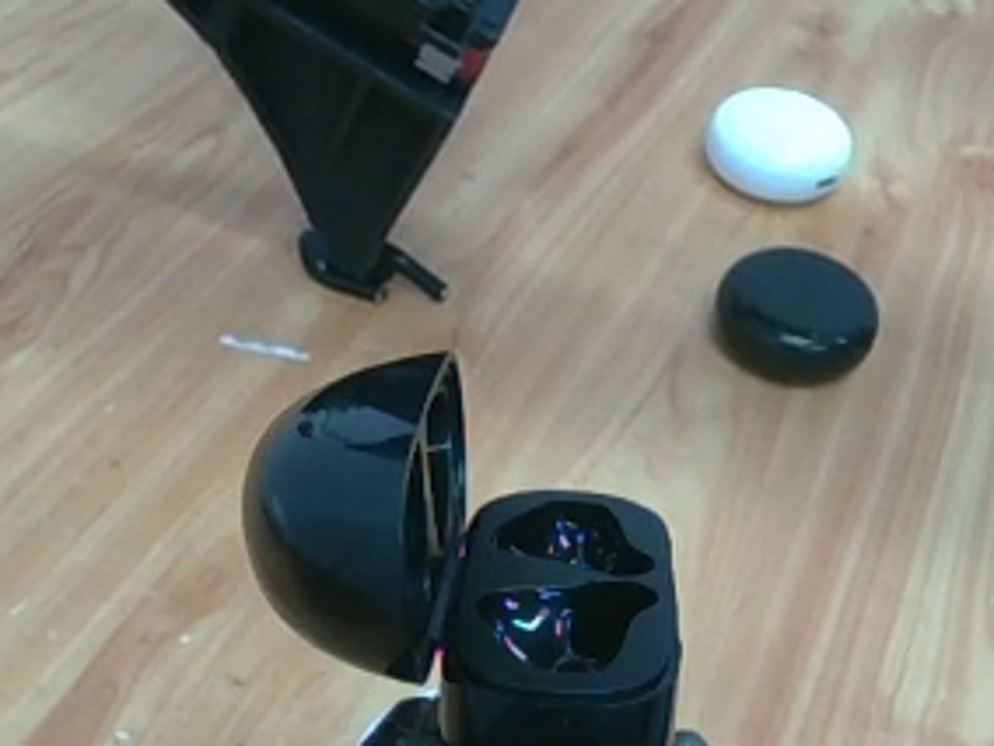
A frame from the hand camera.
Q1. Of the black puck or the domed lid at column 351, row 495, which one would someone be wrong to call the one on the right in this photo?
A1. The domed lid.

Q2. Seen by the camera, which item is not farther right, the domed lid or the black puck?
A2. The domed lid.

